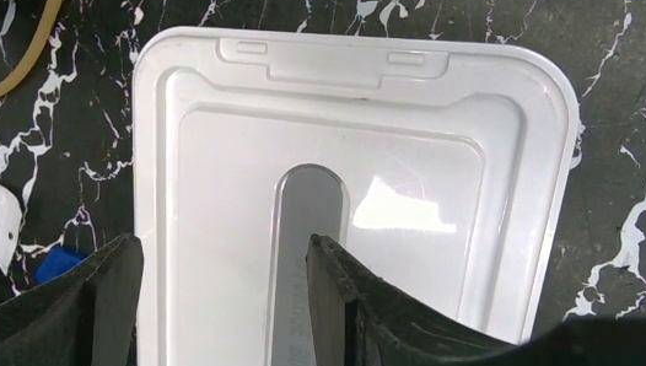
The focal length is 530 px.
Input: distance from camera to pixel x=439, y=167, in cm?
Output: 25.0 cm.
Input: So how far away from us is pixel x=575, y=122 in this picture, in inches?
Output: 9.2 in.
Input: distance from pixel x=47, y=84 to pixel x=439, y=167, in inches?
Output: 9.3 in.
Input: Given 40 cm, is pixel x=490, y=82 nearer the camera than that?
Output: Yes.
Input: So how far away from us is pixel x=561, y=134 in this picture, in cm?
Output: 23.2 cm.
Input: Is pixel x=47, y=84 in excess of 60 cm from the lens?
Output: No.
